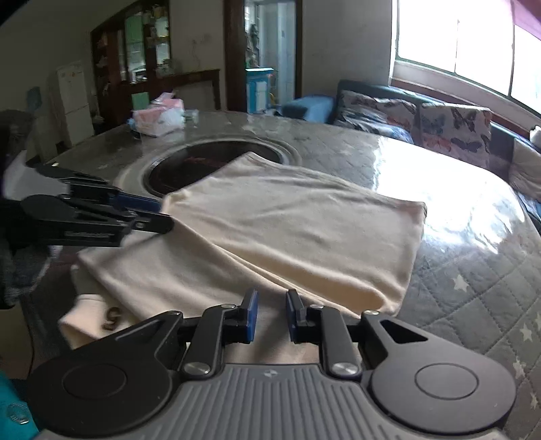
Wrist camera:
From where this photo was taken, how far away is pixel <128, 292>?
6.8 inches
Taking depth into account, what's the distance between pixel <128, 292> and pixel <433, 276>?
10.6 inches
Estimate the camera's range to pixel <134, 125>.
22.3 inches
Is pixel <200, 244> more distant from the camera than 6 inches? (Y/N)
Y
